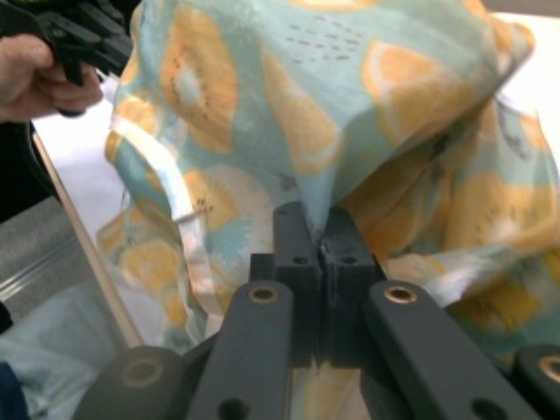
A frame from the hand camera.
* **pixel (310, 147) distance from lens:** 3.6 inches
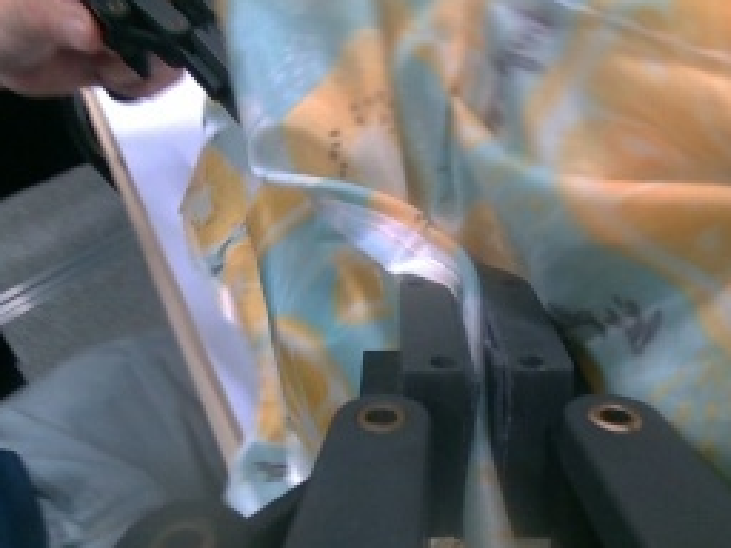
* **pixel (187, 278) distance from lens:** 12.9 inches
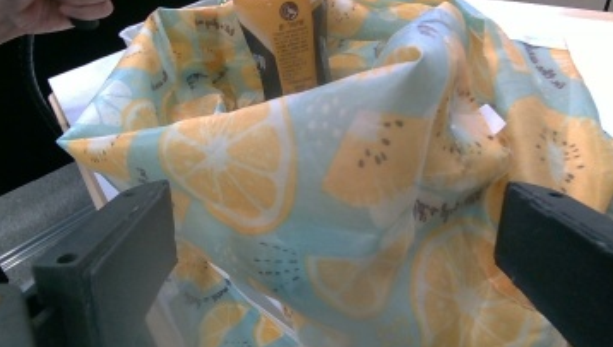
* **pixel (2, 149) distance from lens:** 49.9 inches
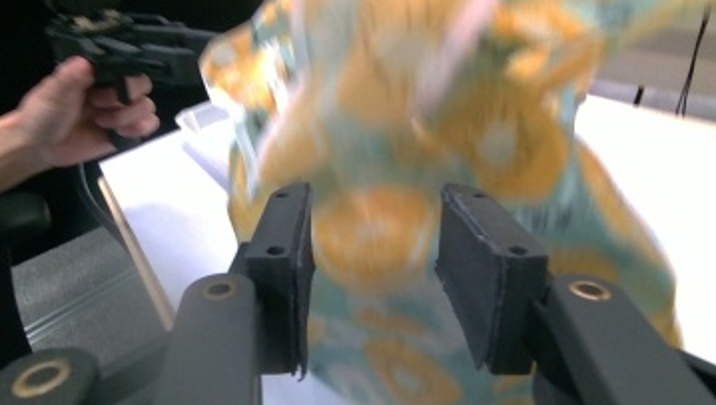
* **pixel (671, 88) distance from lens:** 54.1 inches
